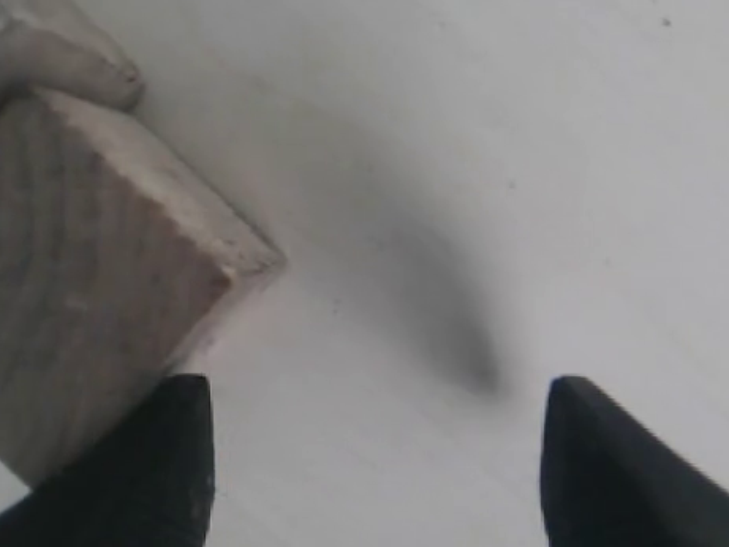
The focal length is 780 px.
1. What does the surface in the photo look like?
It is a plain, pale surface with a few small dark specks.
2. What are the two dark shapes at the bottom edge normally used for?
Gripping and holding things
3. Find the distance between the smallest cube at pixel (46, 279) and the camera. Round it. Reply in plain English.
4 inches or so.
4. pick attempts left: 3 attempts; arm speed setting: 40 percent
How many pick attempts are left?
There are 3 attempts left.
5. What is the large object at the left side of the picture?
It looks like a wooden block with visible grain lines.
